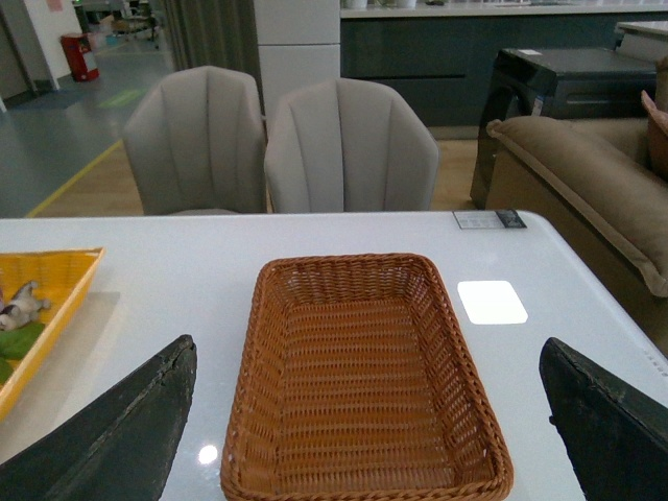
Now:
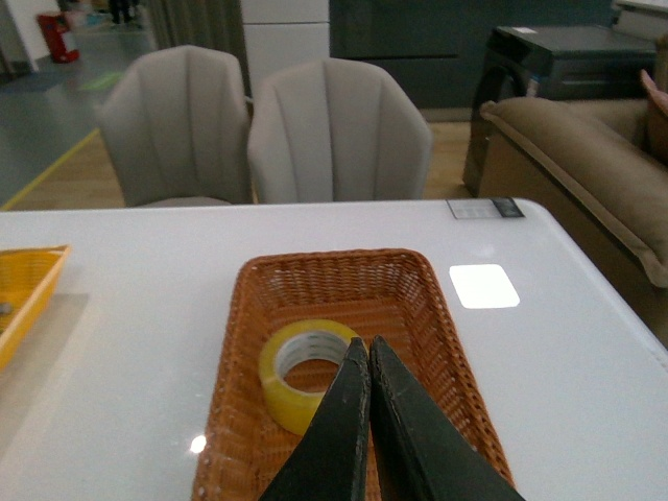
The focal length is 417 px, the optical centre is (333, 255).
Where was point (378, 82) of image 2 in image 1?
[388, 101]
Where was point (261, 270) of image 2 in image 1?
[279, 272]
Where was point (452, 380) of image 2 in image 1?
[455, 370]
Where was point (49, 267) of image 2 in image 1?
[86, 268]
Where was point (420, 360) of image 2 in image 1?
[426, 354]
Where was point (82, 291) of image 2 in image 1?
[114, 290]
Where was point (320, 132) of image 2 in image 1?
[333, 147]
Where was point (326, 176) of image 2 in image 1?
[337, 190]
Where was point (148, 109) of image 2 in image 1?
[169, 125]
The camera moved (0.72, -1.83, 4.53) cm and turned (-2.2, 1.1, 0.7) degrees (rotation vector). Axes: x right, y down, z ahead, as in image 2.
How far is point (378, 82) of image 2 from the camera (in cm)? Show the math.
Same point in image 1: (388, 101)
Lens distortion: small
Corrected for the turn = (388, 101) rotated by (2.2, -1.1, -0.7) degrees = (379, 82)
Disparity in x = 379 - 378 = 1 px, too small to triangulate
Depth ≈ 103.7 cm
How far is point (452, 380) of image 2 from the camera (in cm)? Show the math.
Same point in image 1: (455, 370)
Lens distortion: small
Corrected for the turn = (455, 370) rotated by (2.2, -1.1, -0.7) degrees = (446, 351)
Disparity in y = 351 - 380 = -29 px
Pixels from centre = 351 - 255 = 96 px
Depth = (focal length · move down - pixels from centre · move ahead) / disparity = (417 · (-1.83) - 96 · 4.53) / (-29) = (-763.11 - 434.88) / (-29) = -1197.99 / (-29) = 41.3 cm
